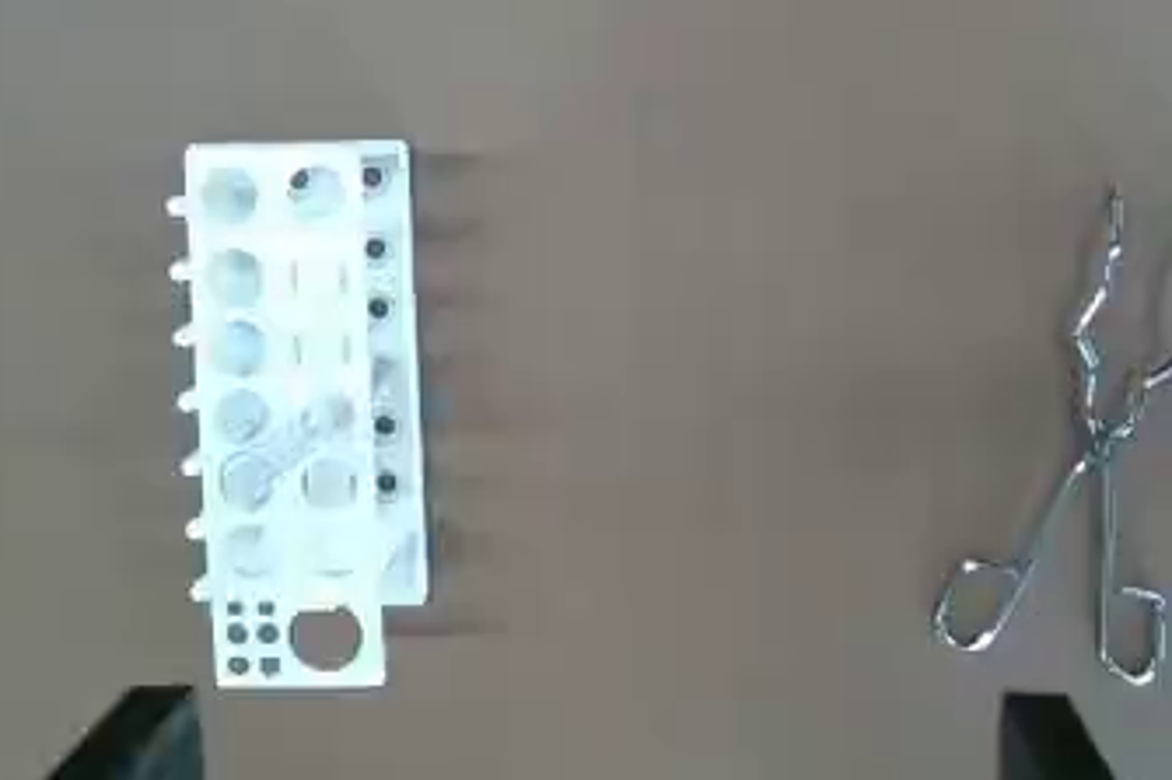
Along its longest axis, how long is the white plastic tube rack?

End to end, the white plastic tube rack spans about 8.7 inches.

How far back from the lens is the white plastic tube rack?

From where the picture was taken, the white plastic tube rack is about 21.6 inches away.

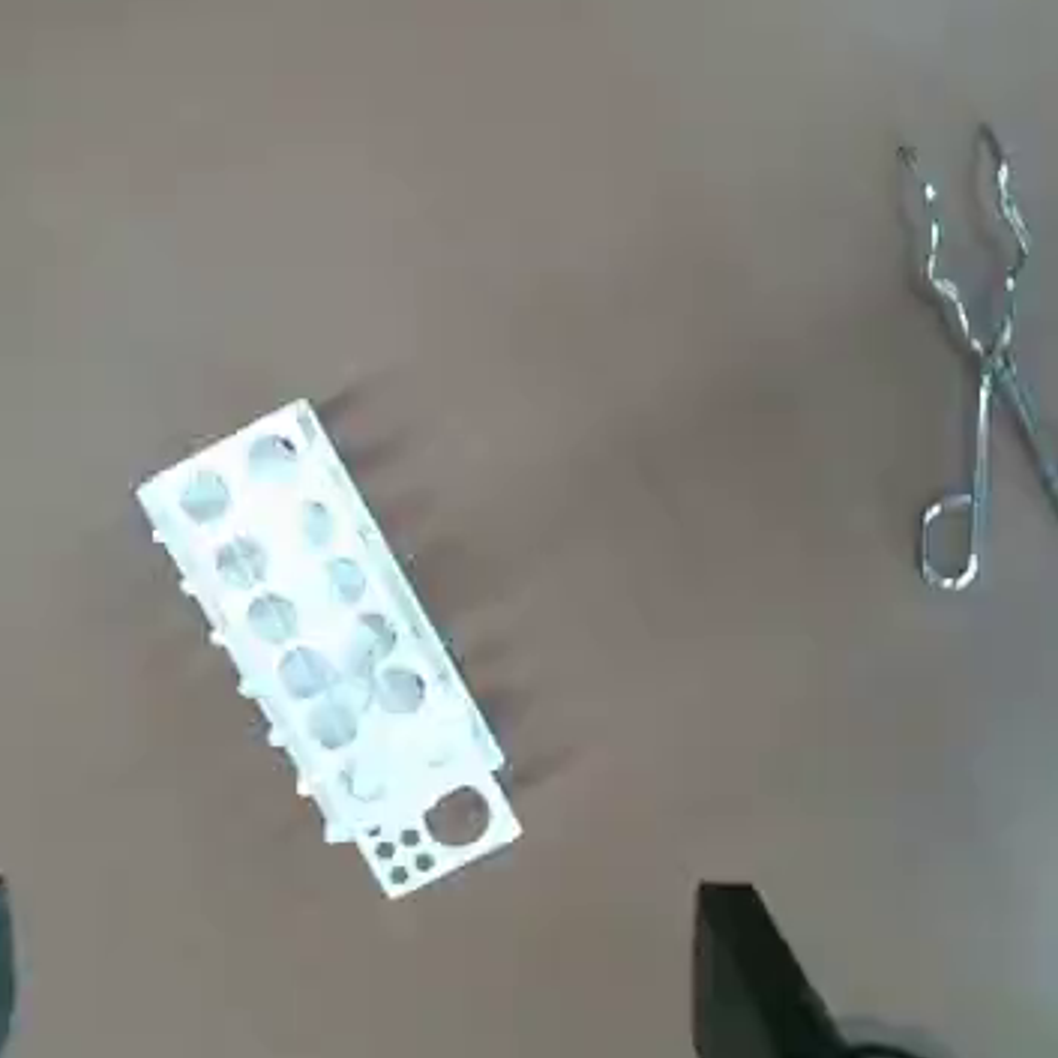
Along its longest axis, how long is the test-tube rack?

End to end, the test-tube rack spans about 8.6 inches.

How far back from the lens is the test-tube rack?

From where the picture was taken, the test-tube rack is about 20.6 inches away.

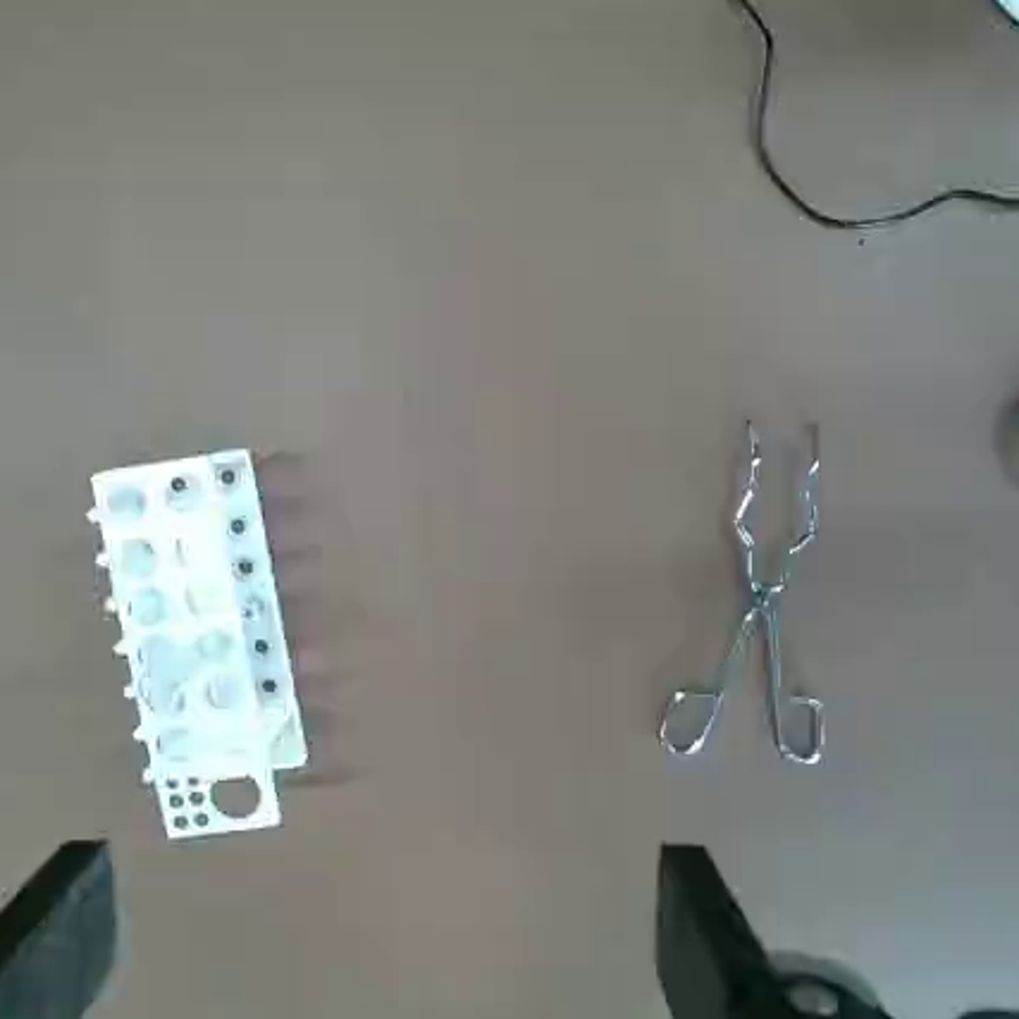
Along its longest axis, how long is the test tube rack?

End to end, the test tube rack spans about 8.7 inches.

How far back from the lens is the test tube rack?

From where the picture was taken, the test tube rack is about 21.2 inches away.

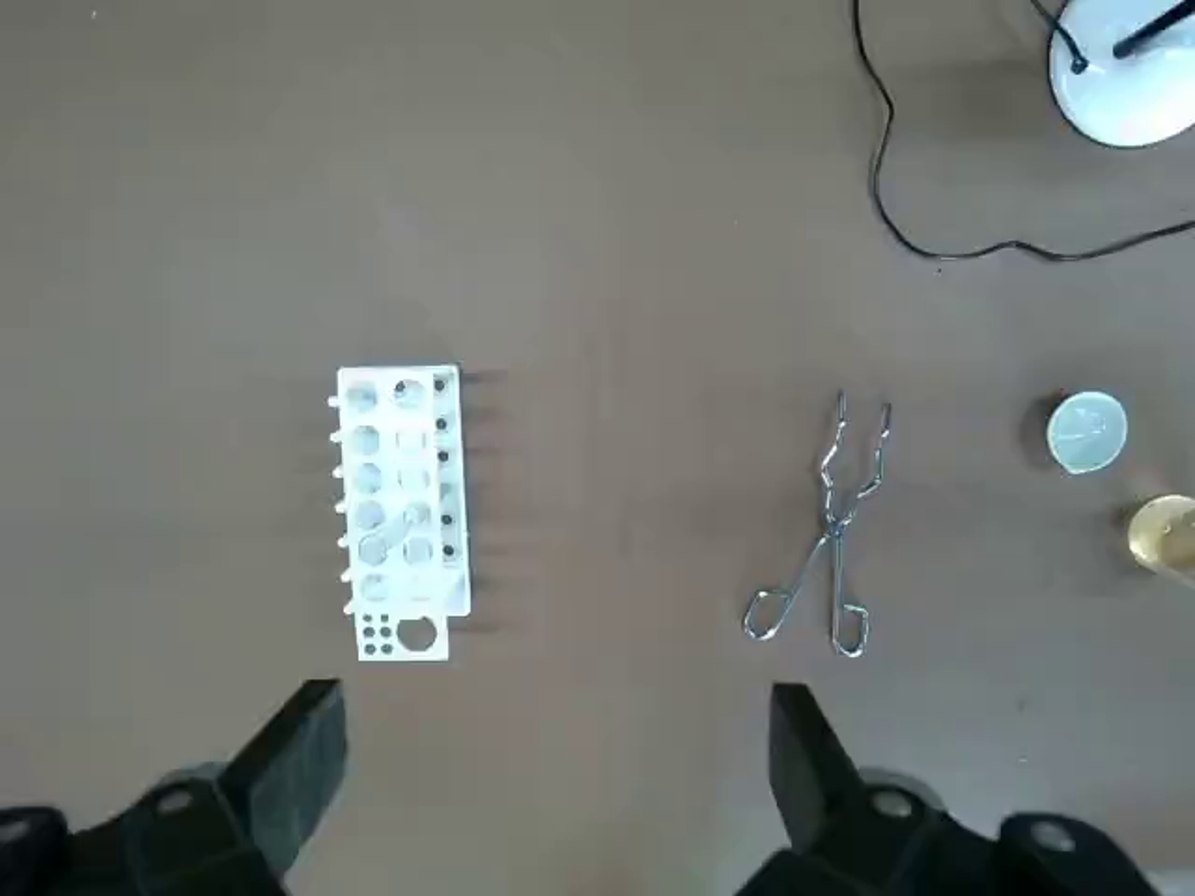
How far back from the lens is the test tube rack?

From where the picture was taken, the test tube rack is about 21.2 inches away.

